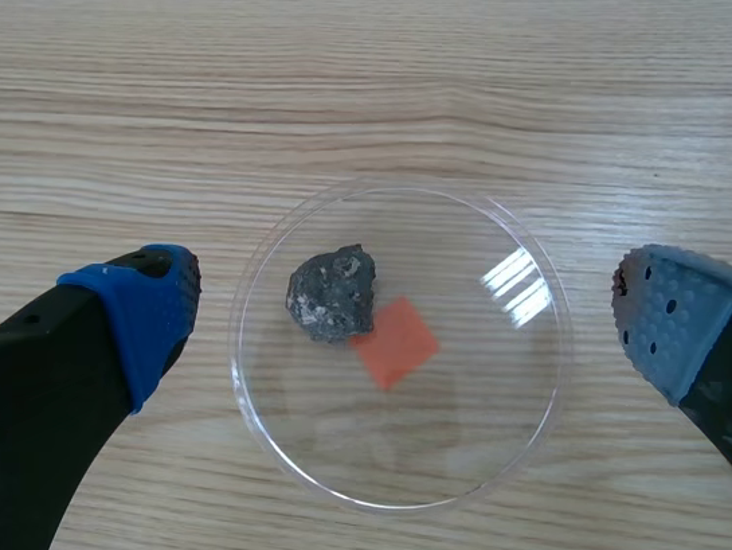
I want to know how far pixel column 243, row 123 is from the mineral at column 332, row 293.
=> 71 mm
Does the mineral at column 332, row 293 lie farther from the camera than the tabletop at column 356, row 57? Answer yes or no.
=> No
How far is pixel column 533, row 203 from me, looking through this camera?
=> 165 mm
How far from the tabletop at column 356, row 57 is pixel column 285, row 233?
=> 68 mm
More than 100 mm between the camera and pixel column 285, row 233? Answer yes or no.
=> Yes
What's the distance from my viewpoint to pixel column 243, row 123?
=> 180 mm
